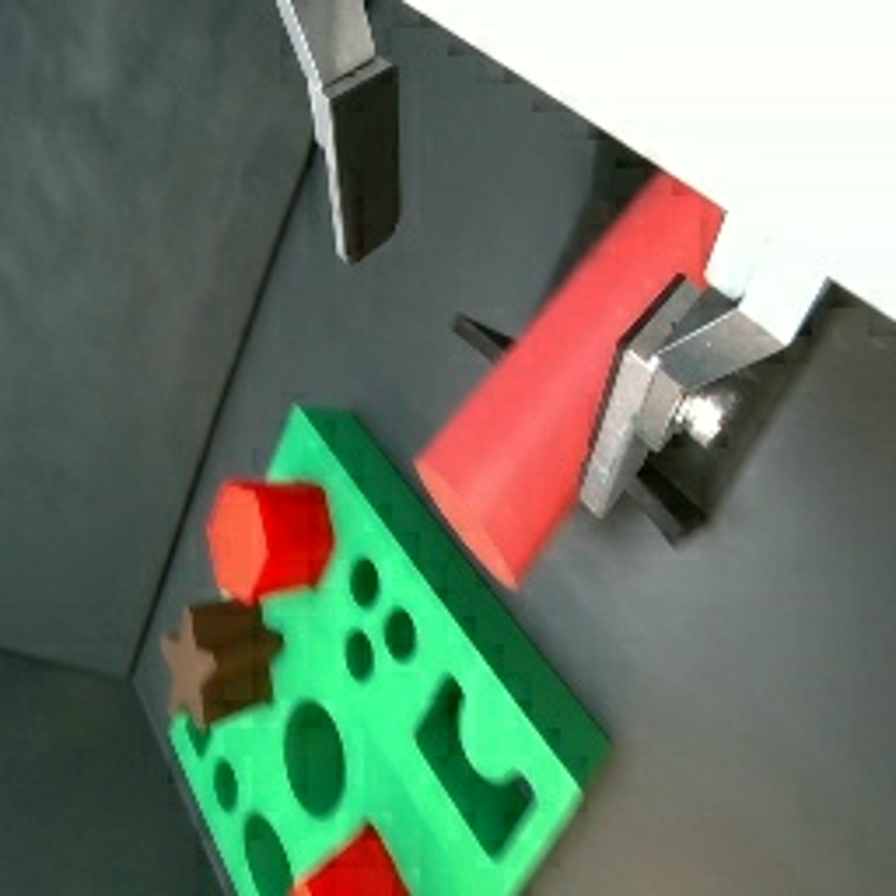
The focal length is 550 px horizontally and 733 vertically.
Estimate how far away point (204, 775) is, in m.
0.39
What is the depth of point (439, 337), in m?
0.35
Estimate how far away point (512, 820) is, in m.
0.29
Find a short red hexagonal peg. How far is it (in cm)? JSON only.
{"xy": [267, 540], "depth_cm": 28.4}
